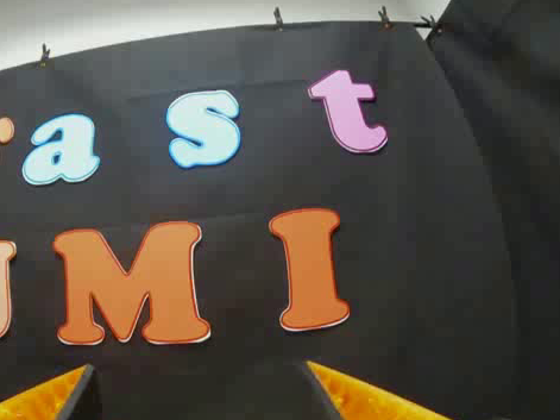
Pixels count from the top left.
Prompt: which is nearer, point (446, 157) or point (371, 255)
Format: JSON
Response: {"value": "point (371, 255)"}

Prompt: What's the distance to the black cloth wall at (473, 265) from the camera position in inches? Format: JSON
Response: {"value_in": 33.8}

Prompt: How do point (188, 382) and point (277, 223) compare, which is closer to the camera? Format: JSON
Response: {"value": "point (188, 382)"}

